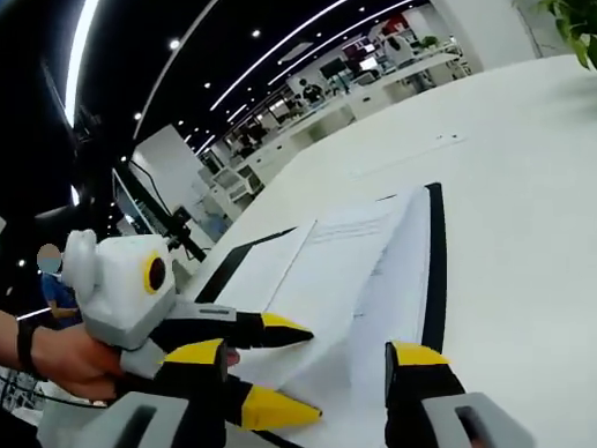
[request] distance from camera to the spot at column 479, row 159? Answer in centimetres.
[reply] 25.7 cm.
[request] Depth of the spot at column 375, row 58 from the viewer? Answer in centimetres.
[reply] 385.9 cm.
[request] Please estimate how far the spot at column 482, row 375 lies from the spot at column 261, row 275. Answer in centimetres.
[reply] 32.6 cm.
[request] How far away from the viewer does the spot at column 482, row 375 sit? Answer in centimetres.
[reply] 9.5 cm.
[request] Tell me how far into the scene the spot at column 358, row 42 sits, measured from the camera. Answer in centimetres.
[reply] 378.9 cm.
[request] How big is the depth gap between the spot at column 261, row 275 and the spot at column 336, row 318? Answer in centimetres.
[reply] 16.9 cm.
